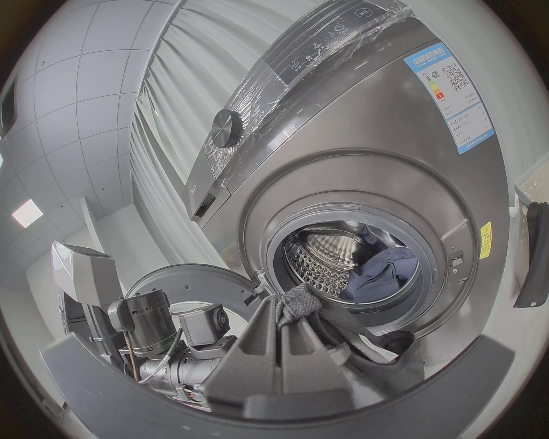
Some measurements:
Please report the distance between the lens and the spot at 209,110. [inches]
The depth is 32 inches.
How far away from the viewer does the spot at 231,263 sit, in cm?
It's about 39 centimeters away.
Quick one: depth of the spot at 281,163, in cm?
Estimated at 19 centimeters.
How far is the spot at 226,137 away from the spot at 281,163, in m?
They're about 0.09 meters apart.
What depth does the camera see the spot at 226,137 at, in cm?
Approximately 19 centimeters.
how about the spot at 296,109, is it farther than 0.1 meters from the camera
Yes.
